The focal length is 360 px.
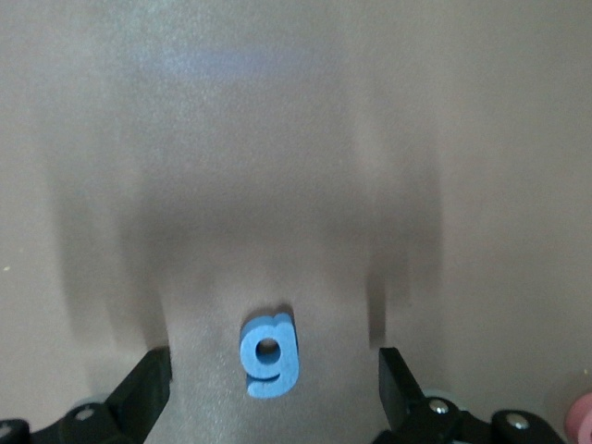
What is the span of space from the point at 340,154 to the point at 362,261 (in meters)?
0.046

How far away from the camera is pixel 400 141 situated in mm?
148

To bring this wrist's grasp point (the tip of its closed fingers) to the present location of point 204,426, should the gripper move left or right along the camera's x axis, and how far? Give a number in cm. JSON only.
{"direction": "left", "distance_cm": 3.0}

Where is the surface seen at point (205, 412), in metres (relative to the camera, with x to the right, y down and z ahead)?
(-0.040, 0.082, 0.155)

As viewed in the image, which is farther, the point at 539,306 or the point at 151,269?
the point at 539,306

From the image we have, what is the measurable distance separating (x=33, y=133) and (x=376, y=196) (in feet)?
0.433

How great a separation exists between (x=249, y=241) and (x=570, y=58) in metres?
0.159

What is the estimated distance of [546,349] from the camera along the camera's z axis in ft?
0.579

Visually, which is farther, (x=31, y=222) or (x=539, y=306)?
(x=539, y=306)

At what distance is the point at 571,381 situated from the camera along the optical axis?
182 millimetres

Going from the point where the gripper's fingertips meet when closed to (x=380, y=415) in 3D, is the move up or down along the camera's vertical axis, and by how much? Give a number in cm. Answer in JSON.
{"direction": "down", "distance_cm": 3.1}

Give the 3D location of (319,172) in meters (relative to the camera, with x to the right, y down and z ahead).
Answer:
(0.009, -0.021, 0.146)

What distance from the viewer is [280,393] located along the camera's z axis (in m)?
0.150

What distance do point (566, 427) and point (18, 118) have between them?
0.287m

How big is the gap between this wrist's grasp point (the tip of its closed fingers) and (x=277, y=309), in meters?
0.026

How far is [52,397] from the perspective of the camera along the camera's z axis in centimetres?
14.4

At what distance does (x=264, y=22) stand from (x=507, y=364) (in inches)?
7.48

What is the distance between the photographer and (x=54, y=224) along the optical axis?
13.4cm

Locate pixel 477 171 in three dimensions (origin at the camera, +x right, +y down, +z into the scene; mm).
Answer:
(79, -23, 156)

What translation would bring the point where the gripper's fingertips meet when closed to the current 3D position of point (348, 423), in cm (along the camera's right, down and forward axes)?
(3.4, 3.4, 0.3)

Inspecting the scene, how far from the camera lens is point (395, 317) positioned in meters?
0.161

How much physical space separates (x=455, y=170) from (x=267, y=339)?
108 millimetres

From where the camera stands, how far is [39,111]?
0.127m

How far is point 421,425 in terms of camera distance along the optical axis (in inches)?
3.77

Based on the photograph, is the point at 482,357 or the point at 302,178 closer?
the point at 302,178
